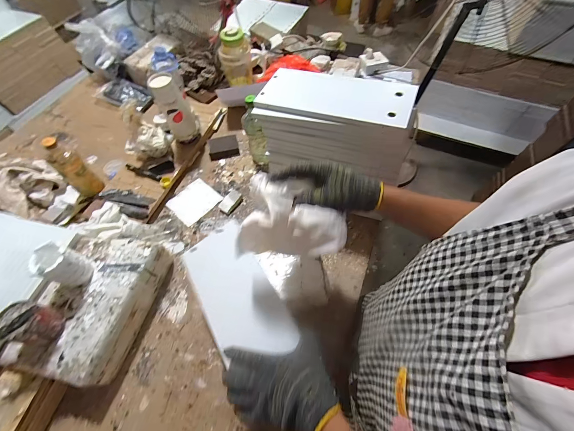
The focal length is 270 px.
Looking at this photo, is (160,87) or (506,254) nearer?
(506,254)

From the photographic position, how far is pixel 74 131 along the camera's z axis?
91.9 cm

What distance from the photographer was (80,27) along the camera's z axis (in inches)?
39.56

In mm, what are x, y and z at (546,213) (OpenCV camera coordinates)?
(200, -1, 206)

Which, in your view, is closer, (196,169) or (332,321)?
(332,321)

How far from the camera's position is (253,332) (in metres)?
0.434

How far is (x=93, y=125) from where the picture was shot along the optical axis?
1002 millimetres

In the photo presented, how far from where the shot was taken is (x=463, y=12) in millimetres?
1020

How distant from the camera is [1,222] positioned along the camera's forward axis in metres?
0.613

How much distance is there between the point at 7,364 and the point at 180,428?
0.347 m

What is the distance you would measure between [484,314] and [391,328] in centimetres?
11.1

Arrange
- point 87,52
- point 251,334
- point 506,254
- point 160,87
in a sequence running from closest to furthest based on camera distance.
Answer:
point 506,254
point 251,334
point 160,87
point 87,52

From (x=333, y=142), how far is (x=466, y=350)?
1.396ft

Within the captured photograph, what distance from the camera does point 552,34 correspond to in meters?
1.480

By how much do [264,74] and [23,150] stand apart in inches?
34.18

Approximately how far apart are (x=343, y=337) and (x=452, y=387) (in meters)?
0.379

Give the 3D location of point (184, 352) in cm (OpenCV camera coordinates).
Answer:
(-21.7, 28.8, 56.2)

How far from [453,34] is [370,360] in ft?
4.440

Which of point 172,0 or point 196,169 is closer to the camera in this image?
point 196,169

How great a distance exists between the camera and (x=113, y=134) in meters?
0.929

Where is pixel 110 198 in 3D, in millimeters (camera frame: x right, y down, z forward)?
(-503, -48, 760)

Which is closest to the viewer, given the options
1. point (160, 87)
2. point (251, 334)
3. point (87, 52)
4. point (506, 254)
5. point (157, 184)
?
point (506, 254)

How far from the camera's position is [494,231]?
0.239 m
